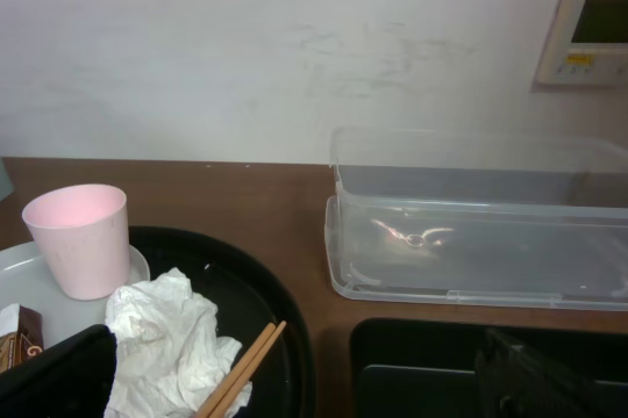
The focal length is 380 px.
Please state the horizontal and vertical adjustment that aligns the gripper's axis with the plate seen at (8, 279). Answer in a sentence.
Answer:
To line the gripper up with the plate seen at (8, 279) in its own frame, it should move 10.6 inches to the left and 5.4 inches down.
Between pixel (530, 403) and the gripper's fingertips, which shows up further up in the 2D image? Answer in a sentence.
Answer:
The gripper's fingertips are further up in the 2D image.
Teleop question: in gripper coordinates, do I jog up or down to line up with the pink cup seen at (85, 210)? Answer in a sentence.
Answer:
To aim directly at the pink cup seen at (85, 210), the end effector must shift, in its own frame, down.
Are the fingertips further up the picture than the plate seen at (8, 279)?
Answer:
No.
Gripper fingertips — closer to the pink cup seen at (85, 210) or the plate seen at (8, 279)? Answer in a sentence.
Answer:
Between the plate seen at (8, 279) and the pink cup, the end-of-arm tool is nearest to the pink cup.
